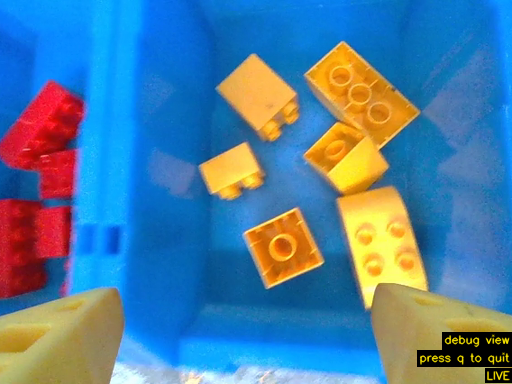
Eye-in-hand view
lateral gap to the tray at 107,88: left by 0.055 m
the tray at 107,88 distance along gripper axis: 0.071 m
